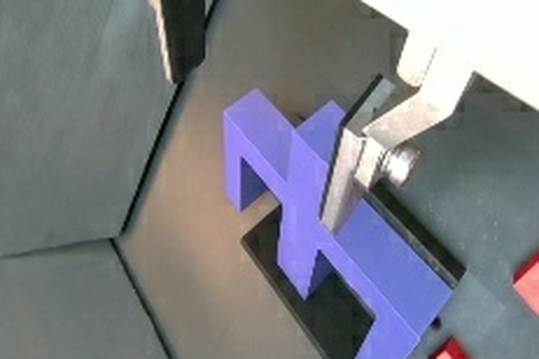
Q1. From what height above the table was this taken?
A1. It's 26.5 centimetres up.

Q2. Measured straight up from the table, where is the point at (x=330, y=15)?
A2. Its height is 0.0 centimetres.

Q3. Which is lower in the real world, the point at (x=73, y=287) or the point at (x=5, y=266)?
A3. The point at (x=73, y=287) is lower.

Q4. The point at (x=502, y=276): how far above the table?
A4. It's 0.0 centimetres up.

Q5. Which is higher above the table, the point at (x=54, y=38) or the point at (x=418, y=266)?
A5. The point at (x=54, y=38) is higher.

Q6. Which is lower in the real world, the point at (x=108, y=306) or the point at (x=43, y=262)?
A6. It's the point at (x=108, y=306).

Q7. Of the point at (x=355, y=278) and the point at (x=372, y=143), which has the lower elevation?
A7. The point at (x=355, y=278) is lower.

